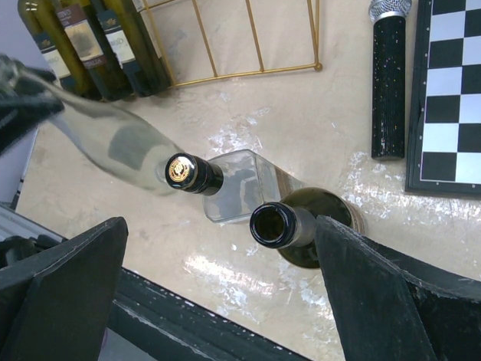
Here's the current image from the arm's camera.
> What's the length of the vector from the chessboard at (473, 153) to the black cap at (194, 176) (mm)?
341
> distance from camera to the microphone (mm)?
418
> Before I do anything, I need to know how wide the black cap at (194, 176) is. In mm, please.
26
> I want to know how far the black cap at (194, 176) is from the camera. In mm, please.
250
> The dark green wine bottle at (76, 14) or the chessboard, farther from camera?
dark green wine bottle
